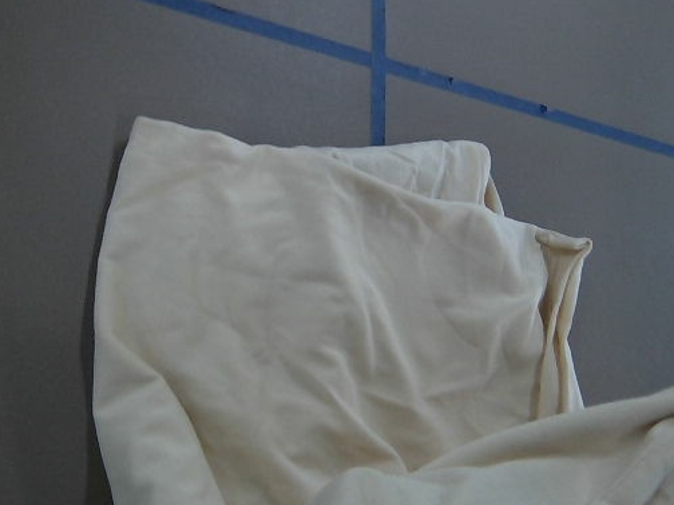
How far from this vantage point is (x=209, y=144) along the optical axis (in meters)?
0.291

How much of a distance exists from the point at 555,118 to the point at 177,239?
0.282 meters

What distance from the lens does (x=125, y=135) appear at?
0.288 metres

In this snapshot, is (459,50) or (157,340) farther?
(459,50)

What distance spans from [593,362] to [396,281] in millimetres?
156

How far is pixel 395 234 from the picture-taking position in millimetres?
328

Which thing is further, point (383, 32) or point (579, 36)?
point (579, 36)

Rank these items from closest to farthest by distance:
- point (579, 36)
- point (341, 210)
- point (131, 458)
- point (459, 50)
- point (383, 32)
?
point (131, 458), point (341, 210), point (383, 32), point (459, 50), point (579, 36)

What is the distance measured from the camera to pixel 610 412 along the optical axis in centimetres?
30.5

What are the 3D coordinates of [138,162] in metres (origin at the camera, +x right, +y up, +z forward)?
(-0.090, 0.041, 0.277)

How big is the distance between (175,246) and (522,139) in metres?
0.246

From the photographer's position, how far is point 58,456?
0.246 meters

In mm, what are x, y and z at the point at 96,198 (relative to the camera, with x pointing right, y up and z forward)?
(-108, 24, 275)

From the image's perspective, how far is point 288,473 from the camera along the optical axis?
0.896ft

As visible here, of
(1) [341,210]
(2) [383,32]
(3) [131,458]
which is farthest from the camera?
(2) [383,32]

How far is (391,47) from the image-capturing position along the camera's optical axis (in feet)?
1.237

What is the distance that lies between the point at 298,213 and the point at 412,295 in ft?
0.253

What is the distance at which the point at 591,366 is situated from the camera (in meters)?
0.396

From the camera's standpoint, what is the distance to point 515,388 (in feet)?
1.177

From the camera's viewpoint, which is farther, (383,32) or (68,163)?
(383,32)

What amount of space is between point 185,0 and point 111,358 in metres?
0.187

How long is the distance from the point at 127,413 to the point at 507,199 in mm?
259

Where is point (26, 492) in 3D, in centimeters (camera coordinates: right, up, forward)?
(-12.2, -9.4, 23.8)
